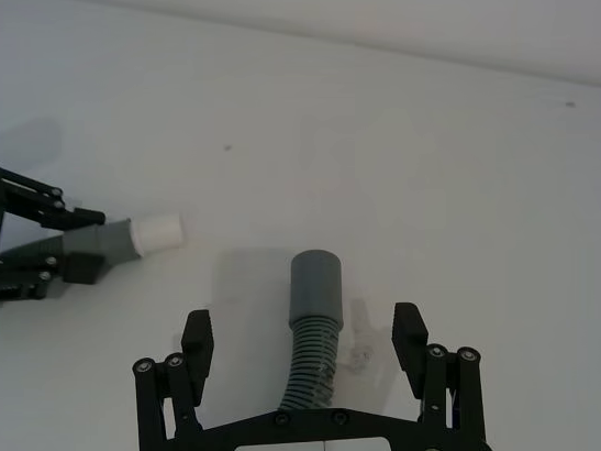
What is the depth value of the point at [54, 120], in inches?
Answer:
13.8 inches.
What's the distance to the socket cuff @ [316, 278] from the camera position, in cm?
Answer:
23.9 centimeters.
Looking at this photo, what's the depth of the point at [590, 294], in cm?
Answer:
27.5 centimeters.
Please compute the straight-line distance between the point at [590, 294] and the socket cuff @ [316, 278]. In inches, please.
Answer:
7.0 inches.
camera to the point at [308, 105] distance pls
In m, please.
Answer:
0.355 meters.
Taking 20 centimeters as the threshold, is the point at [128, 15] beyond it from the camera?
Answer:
Yes.
